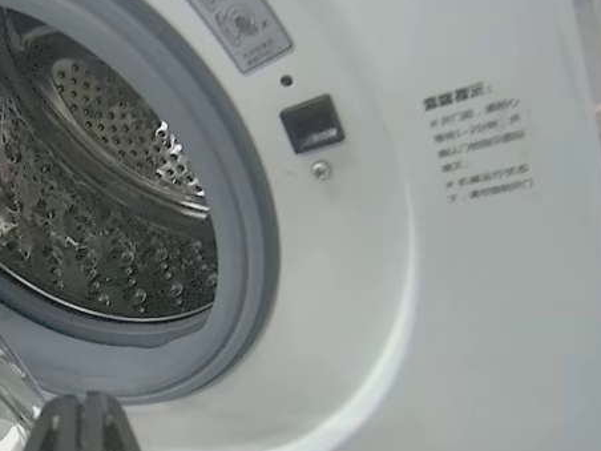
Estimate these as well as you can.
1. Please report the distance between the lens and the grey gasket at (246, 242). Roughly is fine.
That's 34 cm.
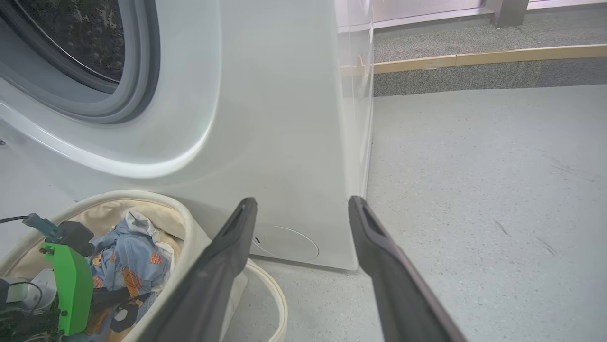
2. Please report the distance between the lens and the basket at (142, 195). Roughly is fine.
That's 35 cm.
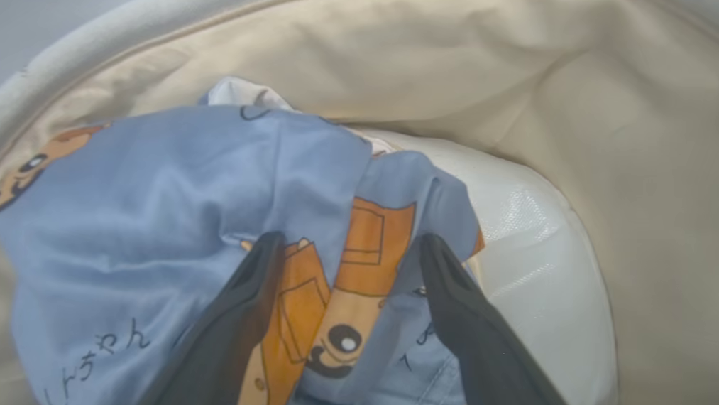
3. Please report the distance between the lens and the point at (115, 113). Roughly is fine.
That's 15 cm.
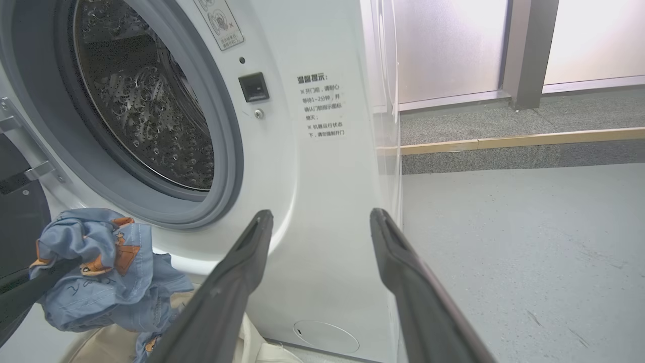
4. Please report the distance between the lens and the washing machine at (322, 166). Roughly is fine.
That's 21 cm.
